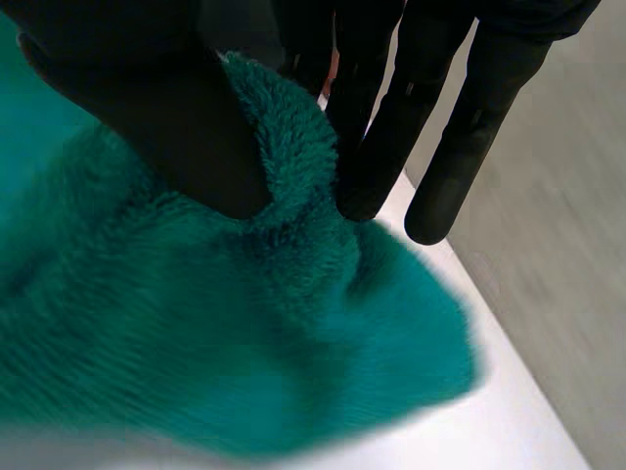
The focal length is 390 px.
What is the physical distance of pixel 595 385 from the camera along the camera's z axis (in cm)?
49.8

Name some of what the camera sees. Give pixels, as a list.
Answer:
- towel [197,353]

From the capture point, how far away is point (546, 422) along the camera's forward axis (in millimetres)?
473

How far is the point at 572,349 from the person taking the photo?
517 mm

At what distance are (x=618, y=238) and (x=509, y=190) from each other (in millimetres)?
150

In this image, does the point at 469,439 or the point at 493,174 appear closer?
the point at 469,439

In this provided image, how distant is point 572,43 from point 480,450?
55.9cm

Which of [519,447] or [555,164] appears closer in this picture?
[519,447]

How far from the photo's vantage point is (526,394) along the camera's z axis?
0.483m

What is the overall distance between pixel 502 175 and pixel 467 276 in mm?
165

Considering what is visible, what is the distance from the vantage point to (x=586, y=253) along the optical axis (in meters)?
0.516

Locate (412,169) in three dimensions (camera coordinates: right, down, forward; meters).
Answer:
(0.183, -0.110, 0.688)

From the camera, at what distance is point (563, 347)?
0.523m

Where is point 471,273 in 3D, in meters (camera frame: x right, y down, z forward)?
(0.256, 0.066, 0.607)

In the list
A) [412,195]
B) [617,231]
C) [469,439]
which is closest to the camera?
[469,439]

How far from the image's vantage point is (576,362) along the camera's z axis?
1.683 ft

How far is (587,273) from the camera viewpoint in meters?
0.514

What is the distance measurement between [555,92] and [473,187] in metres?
0.173
